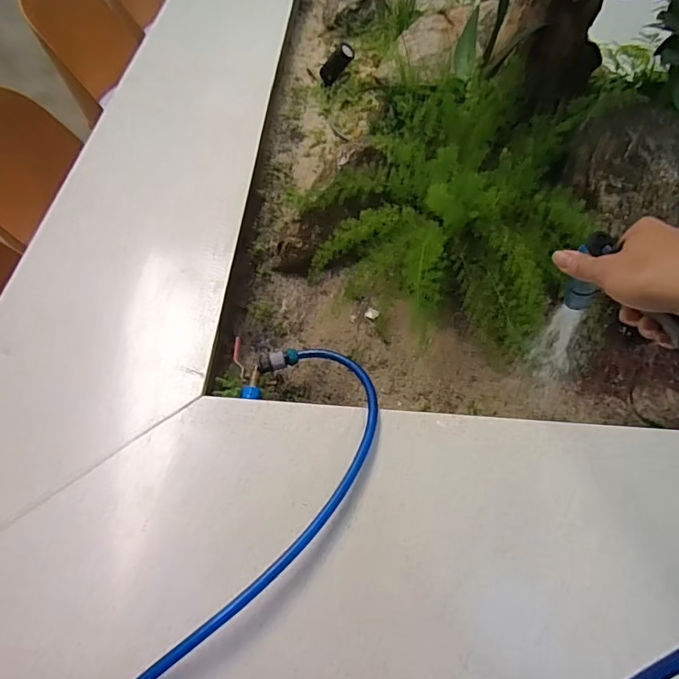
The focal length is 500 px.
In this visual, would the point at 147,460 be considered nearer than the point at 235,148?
Yes

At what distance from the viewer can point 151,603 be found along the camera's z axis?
0.696 meters

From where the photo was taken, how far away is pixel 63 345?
0.882m

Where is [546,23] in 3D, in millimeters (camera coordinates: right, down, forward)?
(430, -656, 1047)

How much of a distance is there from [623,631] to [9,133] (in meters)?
1.649

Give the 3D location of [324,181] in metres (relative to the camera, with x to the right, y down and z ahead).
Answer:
(-0.032, -0.343, 1.093)

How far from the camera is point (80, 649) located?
65.8cm

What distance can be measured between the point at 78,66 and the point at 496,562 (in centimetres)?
184.1

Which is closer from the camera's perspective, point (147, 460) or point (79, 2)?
point (147, 460)

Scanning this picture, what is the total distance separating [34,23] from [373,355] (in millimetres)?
1450

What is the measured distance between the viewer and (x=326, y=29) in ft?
5.517

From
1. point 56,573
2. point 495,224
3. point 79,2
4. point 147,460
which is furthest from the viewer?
point 79,2

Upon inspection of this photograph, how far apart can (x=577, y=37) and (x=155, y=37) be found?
1.179 meters

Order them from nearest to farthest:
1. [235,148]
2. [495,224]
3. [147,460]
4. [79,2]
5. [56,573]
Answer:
1. [56,573]
2. [147,460]
3. [495,224]
4. [235,148]
5. [79,2]

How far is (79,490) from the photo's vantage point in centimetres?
76.1

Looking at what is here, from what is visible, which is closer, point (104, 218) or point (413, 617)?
point (413, 617)

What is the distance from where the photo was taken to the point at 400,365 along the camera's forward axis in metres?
1.032

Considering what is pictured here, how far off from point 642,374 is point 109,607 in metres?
1.037

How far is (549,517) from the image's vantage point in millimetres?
781

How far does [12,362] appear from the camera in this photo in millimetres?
864

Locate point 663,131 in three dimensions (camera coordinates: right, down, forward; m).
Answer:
(0.641, -0.411, 0.998)

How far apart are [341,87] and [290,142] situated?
265 millimetres

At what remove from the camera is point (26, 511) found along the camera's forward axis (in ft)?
2.418
